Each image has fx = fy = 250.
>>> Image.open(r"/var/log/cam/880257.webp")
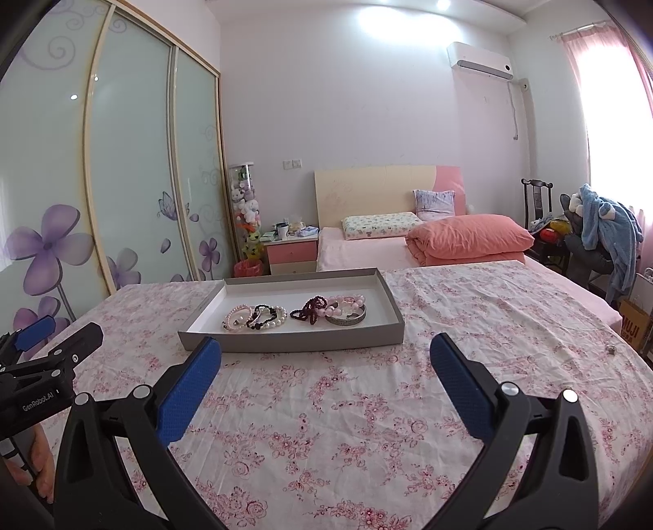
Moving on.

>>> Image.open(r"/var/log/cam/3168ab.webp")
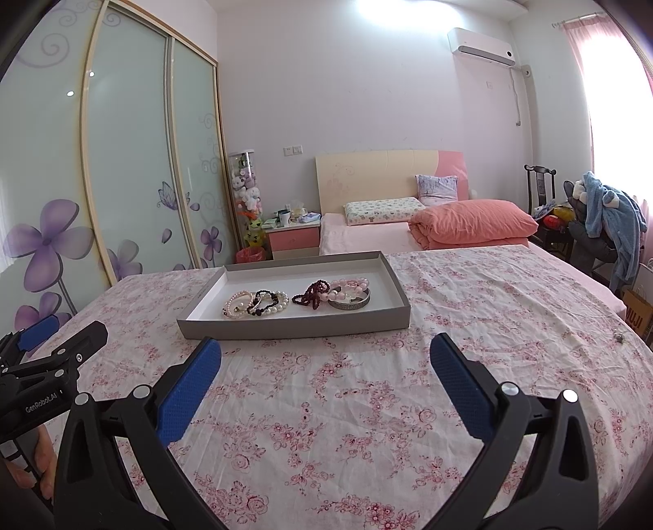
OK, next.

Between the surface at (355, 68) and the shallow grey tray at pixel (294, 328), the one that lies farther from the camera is the surface at (355, 68).
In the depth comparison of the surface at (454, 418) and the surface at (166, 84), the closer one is the surface at (454, 418).
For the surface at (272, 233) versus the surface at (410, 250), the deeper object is the surface at (272, 233).
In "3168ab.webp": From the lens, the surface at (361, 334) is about 0.32 meters away.
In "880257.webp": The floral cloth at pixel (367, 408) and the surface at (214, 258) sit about 2.08 meters from each other.
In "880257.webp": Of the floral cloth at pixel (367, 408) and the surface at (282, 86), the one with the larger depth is the surface at (282, 86).
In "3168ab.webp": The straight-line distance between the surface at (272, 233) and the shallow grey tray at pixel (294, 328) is 1.92 meters.
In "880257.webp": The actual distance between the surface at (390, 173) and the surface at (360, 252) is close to 1.03 meters.
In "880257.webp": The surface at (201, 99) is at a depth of 1.67 meters.
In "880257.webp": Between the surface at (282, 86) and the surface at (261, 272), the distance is 1.84 meters.
